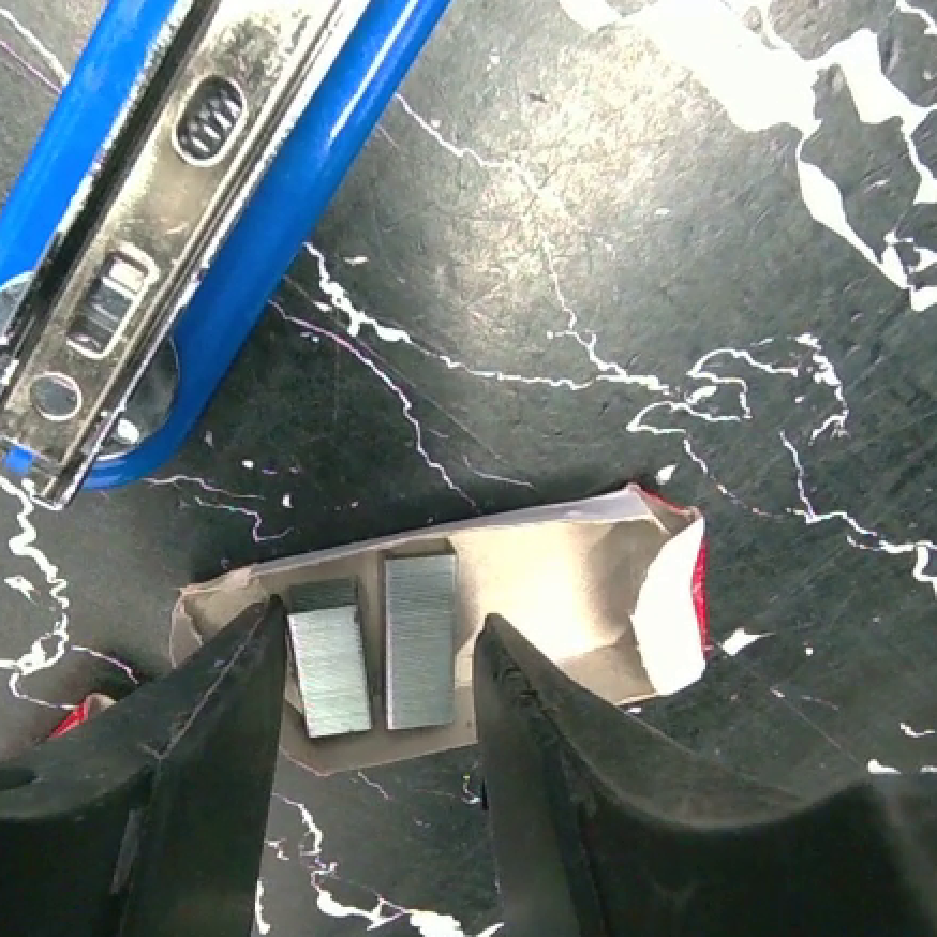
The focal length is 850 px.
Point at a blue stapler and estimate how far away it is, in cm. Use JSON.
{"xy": [209, 127], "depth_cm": 9.2}
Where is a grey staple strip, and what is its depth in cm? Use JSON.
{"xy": [423, 584], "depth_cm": 14.3}
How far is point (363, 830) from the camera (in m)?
0.180
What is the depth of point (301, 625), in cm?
14.3
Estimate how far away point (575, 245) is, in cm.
12.8
